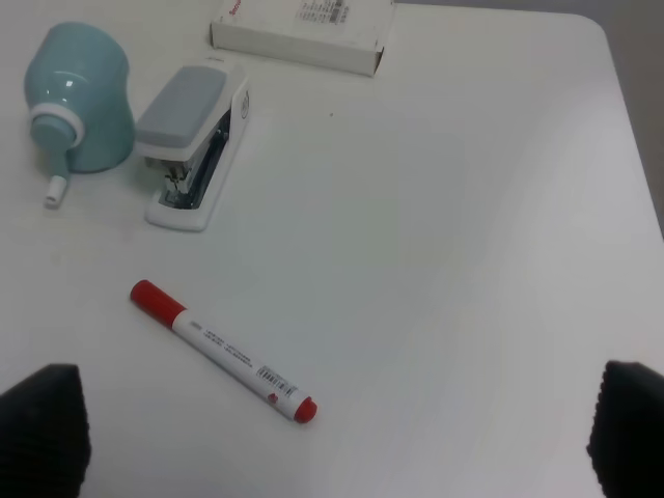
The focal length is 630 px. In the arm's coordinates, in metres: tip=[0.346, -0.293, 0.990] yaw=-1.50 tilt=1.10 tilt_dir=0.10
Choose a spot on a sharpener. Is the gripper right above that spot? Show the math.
Sharpener: at (78, 93)
Going straight down, the gripper lands: below the image
Gap right in the image ≈ -0.173 m
Gap up in the image ≈ 0.306 m
Image right, in the arm's axes = (cos(yaw), sin(yaw)) = (cos(-1.50), sin(-1.50)) = (0.071, -0.997)
Image up, in the arm's axes = (-sin(yaw), cos(yaw)) = (0.997, 0.071)
Move = gap right · image right + gap up · image up = -0.173 · (0.071, -0.997) + 0.306 · (0.997, 0.071) = (0.293, 0.194) m
Target = tip + move = (0.346, -0.293) + (0.293, 0.194) = (0.639, -0.099) m
Length of the move = √(0.293² + 0.194²) = 0.351 m
Lined up (within 0.02 m)? 0.351 ≥ 0.02, so no
